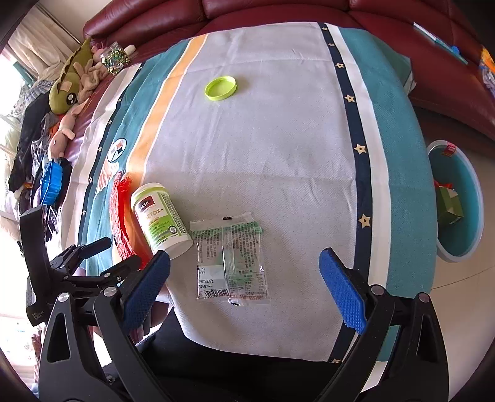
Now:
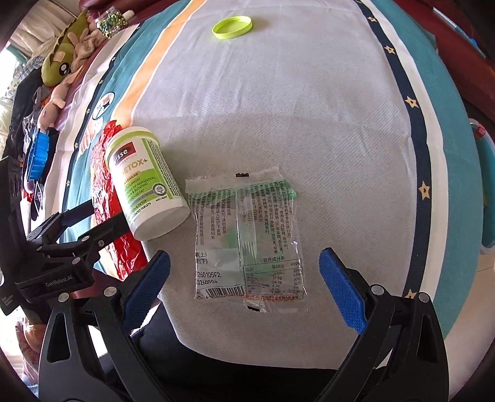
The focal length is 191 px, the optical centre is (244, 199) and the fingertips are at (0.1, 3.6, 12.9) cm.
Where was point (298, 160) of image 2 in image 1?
[264, 207]
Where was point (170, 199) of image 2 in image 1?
[180, 235]
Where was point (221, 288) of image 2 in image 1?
[214, 291]
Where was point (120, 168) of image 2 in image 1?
[144, 214]
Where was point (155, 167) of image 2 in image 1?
[168, 214]
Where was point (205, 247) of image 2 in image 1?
[203, 264]
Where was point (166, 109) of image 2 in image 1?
[172, 164]
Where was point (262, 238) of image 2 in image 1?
[238, 259]
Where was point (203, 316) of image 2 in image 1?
[202, 312]
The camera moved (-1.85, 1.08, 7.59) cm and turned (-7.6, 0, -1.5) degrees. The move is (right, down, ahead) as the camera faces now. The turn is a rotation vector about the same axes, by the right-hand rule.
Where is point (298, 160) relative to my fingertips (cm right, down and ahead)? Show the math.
Match in image 1: (264, 207)
Lens distortion: small
Without the rotation = (264, 207) rotated by (7.6, 0, 1.5) degrees = (264, 182)
Shift in x = 264 - 298 = -34 px
Pixels from centre = 264 - 244 = 20 px
Depth = (focal length · move right - pixels from centre · move ahead) / shift = (191 · (-1.85) - 20 · 7.59) / (-34) = (-353.35 - 151.8) / (-34) = -505.15 / (-34) = 14.9 cm
Right of the camera ≈ 4.4 cm
Down from the camera ≈ -3.2 cm
From the fingertips = (right, down, depth) - fingertips = (4.4, -3.2, 14.9) - (0.1, 3.6, 12.9) = (4.3, -6.8, 2.0) cm
Between the fingers? no
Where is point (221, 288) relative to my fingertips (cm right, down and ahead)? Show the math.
Match in image 1: (214, 291)
Lens distortion: too large to triangulate
Estimated depth ≈ 11.1 cm
Right of the camera ≈ -1.5 cm
Down from the camera ≈ 5.7 cm
From the fingertips = (right, down, depth) - fingertips = (-1.5, 5.7, 11.1) - (0.1, 3.6, 12.9) = (-1.6, 2.1, -1.8) cm
Between the fingers? maybe
